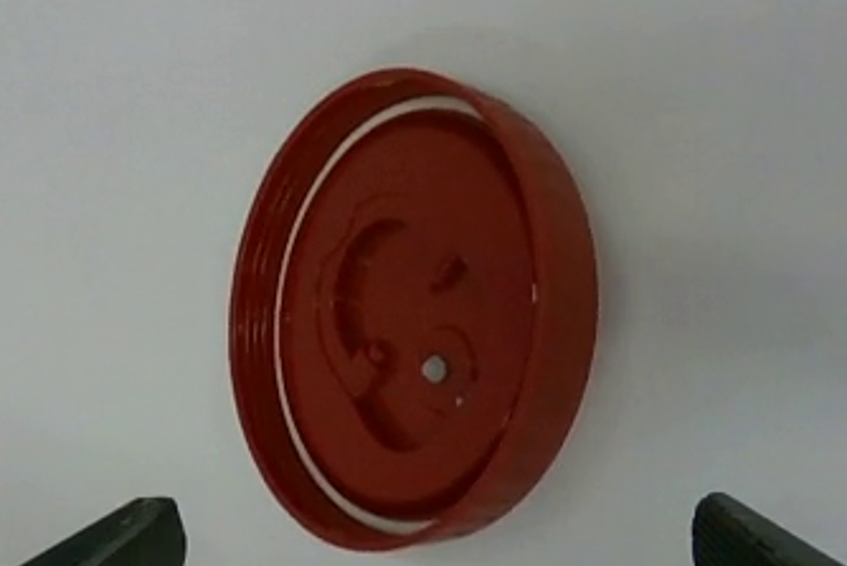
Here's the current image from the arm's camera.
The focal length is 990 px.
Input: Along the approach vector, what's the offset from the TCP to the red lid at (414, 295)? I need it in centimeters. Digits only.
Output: 9.7
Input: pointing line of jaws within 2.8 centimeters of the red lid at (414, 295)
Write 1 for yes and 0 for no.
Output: 0
